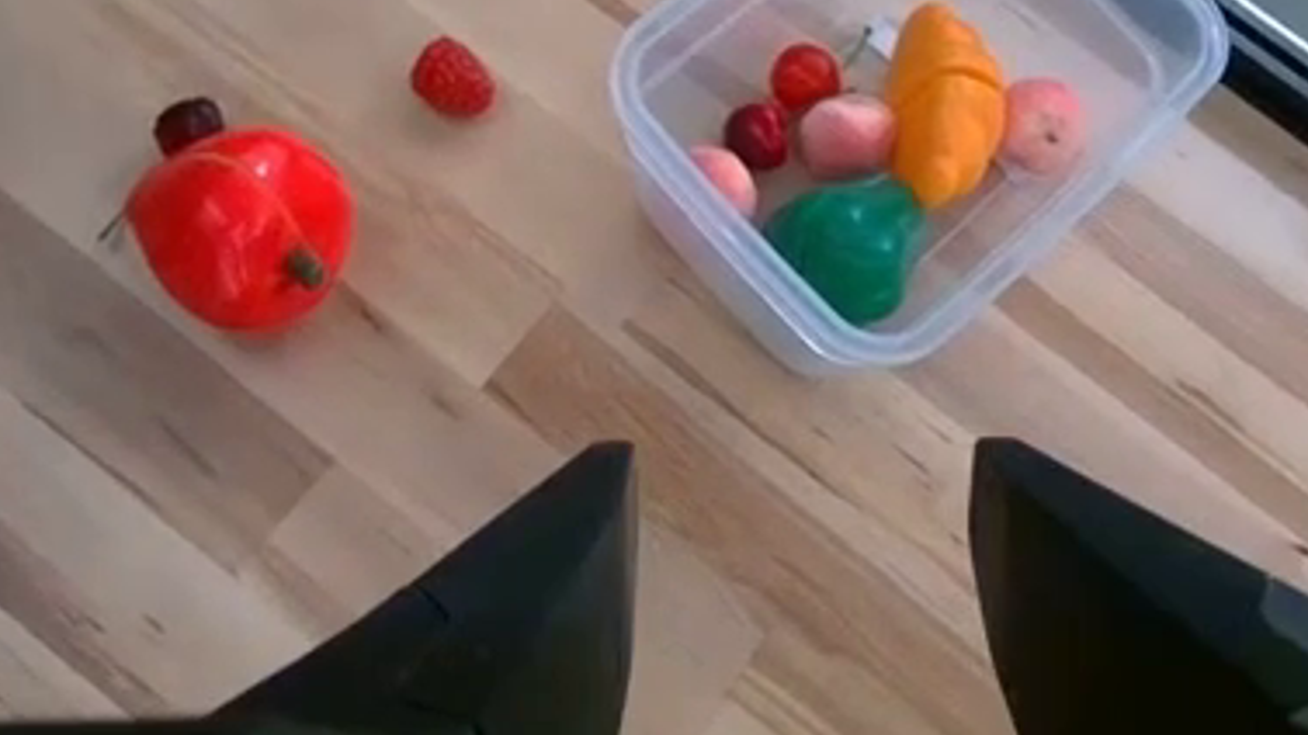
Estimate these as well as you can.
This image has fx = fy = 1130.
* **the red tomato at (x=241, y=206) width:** 58 millimetres
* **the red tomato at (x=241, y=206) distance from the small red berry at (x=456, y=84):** 88 millimetres
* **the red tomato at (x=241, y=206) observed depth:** 311 millimetres
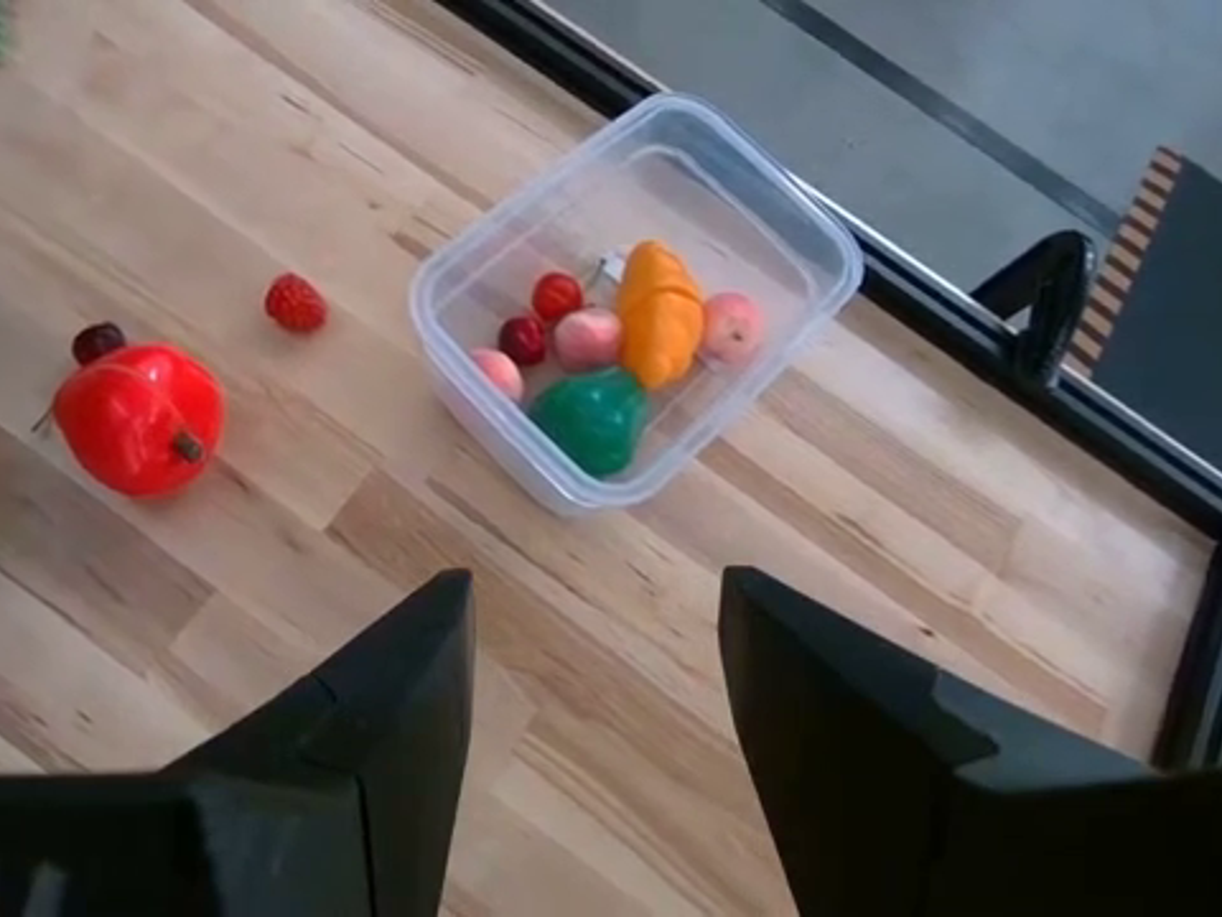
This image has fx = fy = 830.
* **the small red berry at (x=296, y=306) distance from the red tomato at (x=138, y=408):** 89 millimetres
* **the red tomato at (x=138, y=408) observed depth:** 306 millimetres
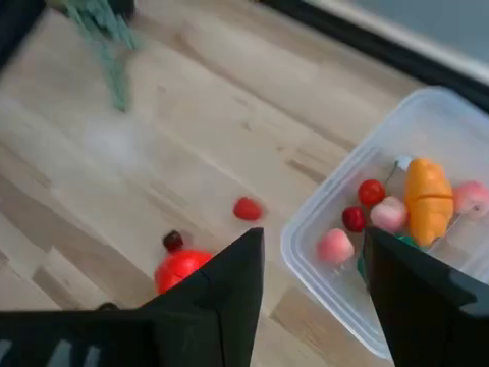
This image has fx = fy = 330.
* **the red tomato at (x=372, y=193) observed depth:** 297 millimetres
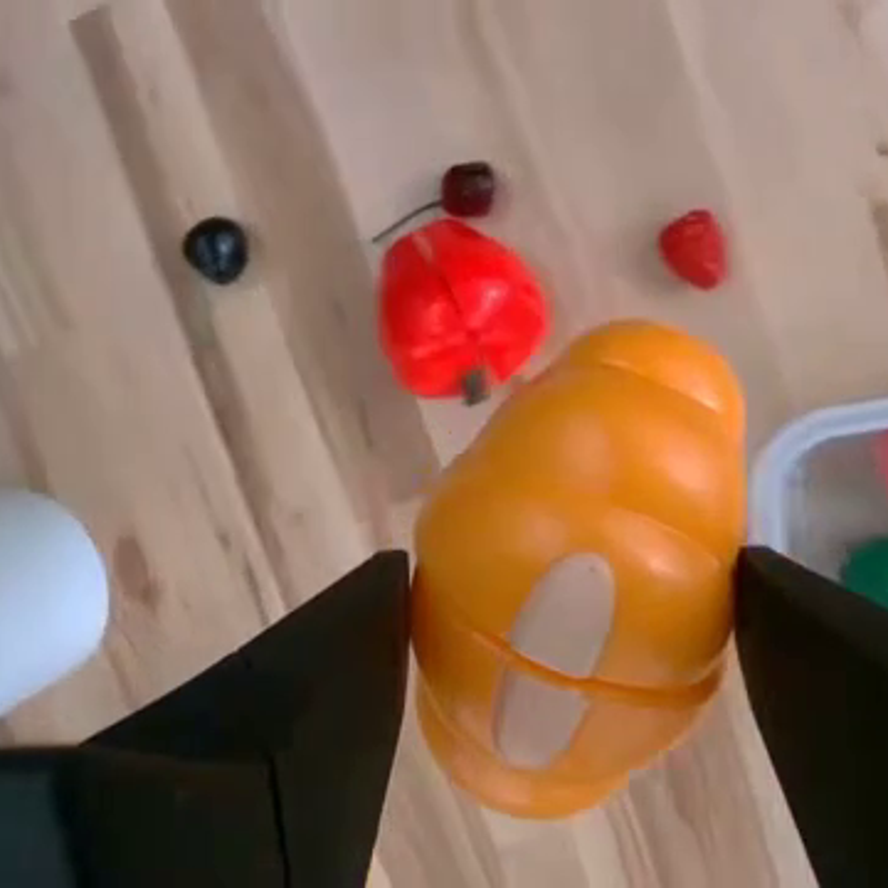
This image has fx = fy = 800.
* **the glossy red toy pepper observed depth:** 259 millimetres
